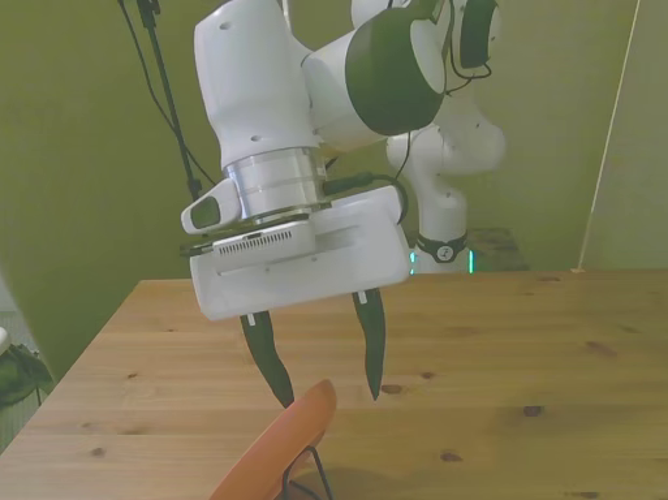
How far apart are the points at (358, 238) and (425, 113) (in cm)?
12.4
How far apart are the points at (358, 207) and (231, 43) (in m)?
0.156
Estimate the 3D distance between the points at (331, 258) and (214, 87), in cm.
16.0
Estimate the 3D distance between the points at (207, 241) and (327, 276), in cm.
11.1
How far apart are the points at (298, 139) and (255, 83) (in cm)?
5.1
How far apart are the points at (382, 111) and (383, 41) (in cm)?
5.2
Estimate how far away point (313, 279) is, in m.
0.433
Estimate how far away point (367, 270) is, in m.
0.418
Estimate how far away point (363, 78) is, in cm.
41.1
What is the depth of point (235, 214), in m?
0.416
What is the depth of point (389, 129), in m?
0.443
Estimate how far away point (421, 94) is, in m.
0.417
